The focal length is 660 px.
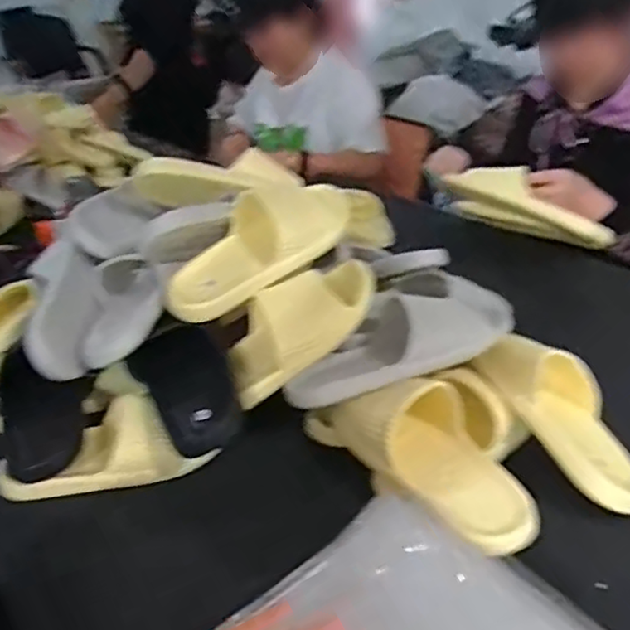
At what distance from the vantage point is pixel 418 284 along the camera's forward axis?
867 mm

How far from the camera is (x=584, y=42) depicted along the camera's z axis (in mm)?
1126

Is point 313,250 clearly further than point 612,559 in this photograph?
Yes

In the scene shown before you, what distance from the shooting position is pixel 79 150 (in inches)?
74.35

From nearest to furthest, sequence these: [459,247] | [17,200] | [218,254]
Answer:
1. [218,254]
2. [459,247]
3. [17,200]

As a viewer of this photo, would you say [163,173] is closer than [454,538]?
No

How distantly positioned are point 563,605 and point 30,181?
5.186ft

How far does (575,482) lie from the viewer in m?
0.666

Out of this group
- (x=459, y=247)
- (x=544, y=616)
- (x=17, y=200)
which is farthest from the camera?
(x=17, y=200)

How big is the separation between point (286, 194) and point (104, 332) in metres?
0.276

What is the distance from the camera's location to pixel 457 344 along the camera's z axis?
0.716m

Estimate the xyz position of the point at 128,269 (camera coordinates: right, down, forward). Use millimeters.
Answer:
(-237, -57, 834)

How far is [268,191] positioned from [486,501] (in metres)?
0.436

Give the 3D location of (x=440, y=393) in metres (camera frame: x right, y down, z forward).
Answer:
(0.125, 0.078, 0.653)

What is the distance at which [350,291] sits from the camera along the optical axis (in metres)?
0.713

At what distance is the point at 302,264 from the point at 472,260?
21.45 inches

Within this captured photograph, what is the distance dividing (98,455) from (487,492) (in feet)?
1.360

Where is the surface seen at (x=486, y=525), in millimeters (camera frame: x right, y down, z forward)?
(149, 184, 572)

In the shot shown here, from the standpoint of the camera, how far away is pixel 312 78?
1746 millimetres

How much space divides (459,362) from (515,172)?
0.464 metres

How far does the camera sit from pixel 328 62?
5.395 feet

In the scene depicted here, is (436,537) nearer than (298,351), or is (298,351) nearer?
(436,537)

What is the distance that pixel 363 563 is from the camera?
0.548 meters
